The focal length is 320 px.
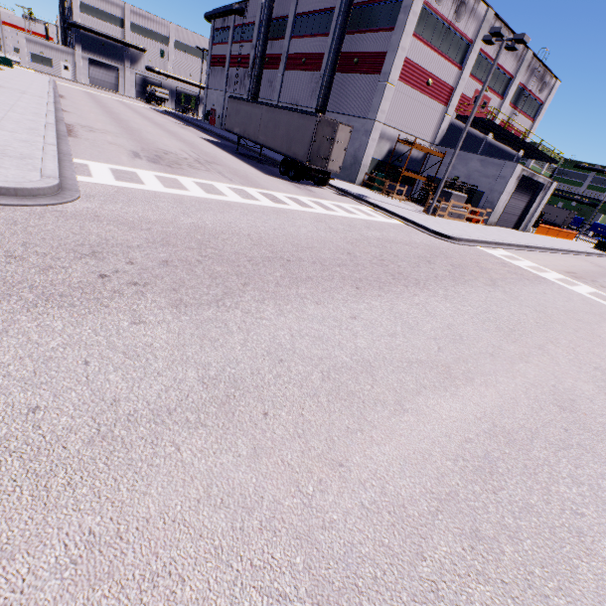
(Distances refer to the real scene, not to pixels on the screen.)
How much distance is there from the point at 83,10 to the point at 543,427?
87787 millimetres

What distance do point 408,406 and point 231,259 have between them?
4613mm

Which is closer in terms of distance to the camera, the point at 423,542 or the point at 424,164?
the point at 423,542

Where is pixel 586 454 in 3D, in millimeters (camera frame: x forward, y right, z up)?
(4220, 3846, -2056)

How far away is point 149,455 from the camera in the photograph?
2.74m

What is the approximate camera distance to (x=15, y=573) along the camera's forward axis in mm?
1922

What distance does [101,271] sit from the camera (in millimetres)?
5121

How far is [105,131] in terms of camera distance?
59.0ft

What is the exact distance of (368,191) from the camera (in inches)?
993

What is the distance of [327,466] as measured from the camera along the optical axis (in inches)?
121

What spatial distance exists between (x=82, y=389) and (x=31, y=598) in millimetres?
1655

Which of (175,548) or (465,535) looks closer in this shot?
(175,548)

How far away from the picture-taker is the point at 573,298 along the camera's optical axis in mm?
12312

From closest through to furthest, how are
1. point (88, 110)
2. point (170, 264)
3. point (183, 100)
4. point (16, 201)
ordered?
point (170, 264) → point (16, 201) → point (88, 110) → point (183, 100)

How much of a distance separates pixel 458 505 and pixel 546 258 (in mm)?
23011

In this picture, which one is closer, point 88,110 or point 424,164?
point 88,110

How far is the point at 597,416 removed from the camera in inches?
202

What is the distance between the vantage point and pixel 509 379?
5442mm

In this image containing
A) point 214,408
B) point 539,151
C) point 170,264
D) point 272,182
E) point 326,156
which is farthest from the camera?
point 539,151

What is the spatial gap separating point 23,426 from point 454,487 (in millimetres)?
4026

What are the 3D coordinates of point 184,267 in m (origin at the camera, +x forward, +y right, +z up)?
(5.98, -2.21, 0.65)

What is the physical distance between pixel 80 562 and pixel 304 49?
130ft

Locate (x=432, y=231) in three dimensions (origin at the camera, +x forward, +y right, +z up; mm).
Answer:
(16491, 6778, 3695)
